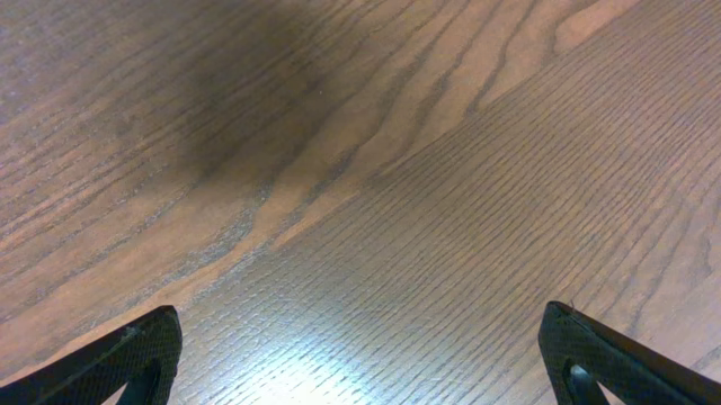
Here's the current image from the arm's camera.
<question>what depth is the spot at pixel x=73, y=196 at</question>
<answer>0.189 m.</answer>
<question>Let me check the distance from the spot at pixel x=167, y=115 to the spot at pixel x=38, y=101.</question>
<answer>0.064 m.</answer>
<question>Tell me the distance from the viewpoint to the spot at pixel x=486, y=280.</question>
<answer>0.219 m.</answer>
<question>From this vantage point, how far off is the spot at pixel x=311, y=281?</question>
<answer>0.204 m.</answer>
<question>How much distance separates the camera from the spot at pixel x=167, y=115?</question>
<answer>0.199 m.</answer>
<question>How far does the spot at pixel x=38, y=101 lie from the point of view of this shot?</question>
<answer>0.190 m.</answer>
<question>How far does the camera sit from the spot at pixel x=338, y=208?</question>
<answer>0.209 m.</answer>
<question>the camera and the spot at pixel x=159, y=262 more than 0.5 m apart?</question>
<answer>No.</answer>
